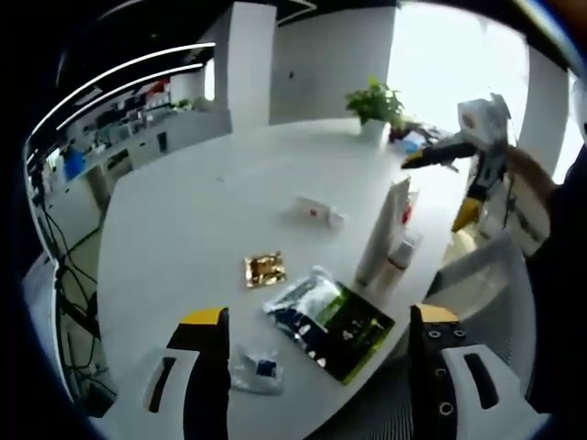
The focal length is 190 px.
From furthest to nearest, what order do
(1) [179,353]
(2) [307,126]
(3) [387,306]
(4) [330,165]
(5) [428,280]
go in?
(2) [307,126] → (4) [330,165] → (5) [428,280] → (3) [387,306] → (1) [179,353]

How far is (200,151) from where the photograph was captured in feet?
2.492

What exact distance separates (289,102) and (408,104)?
184.9cm

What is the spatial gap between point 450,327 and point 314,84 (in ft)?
10.208

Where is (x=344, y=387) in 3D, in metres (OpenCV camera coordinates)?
(0.040, 0.196, 0.173)

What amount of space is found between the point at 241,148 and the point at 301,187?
43.7 centimetres

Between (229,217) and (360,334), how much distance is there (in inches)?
13.62

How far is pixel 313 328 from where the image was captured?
0.768ft

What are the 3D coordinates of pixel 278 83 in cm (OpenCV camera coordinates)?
(-53.7, -227.8, 249.0)

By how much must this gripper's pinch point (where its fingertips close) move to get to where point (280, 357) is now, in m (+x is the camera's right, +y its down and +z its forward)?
(-0.037, 0.115, 0.076)

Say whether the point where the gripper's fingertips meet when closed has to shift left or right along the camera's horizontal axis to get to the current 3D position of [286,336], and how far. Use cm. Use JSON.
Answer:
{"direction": "left", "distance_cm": 3.0}

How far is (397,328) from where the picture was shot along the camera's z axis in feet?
0.767

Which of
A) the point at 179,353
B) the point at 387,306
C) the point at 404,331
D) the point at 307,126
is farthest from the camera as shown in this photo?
the point at 307,126

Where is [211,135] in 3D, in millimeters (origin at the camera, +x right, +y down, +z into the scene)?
(-623, -562, 999)

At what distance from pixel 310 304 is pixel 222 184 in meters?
0.430

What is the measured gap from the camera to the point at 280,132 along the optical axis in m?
1.001

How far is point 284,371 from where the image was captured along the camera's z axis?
0.187 meters

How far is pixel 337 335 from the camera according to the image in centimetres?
22.7

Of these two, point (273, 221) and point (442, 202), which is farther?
point (442, 202)

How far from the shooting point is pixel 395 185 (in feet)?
0.527

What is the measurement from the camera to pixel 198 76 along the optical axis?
10.204 feet

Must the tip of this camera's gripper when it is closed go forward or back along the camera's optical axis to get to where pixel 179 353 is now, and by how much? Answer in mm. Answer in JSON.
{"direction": "back", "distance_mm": 73}

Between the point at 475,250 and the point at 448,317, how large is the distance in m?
0.267

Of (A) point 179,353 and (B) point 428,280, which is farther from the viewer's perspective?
(B) point 428,280

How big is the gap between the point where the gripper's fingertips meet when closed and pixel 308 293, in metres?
0.161

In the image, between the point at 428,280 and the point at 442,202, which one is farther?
the point at 442,202

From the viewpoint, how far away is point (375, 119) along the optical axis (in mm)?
895
